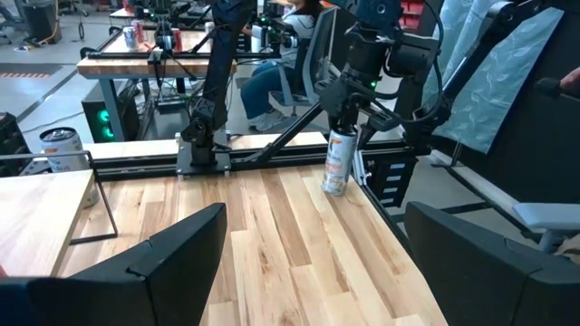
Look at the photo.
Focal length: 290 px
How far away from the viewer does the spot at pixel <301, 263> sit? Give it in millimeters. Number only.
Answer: 512
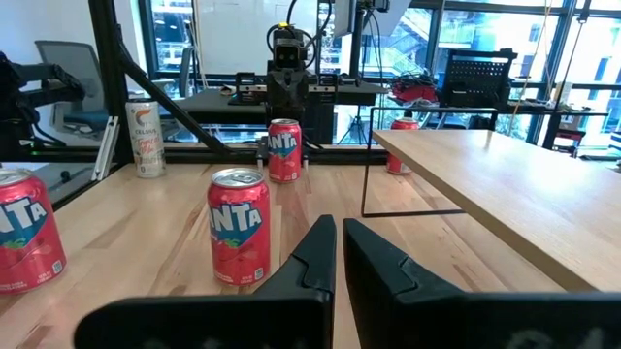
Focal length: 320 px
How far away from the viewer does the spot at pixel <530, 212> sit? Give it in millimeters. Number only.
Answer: 224
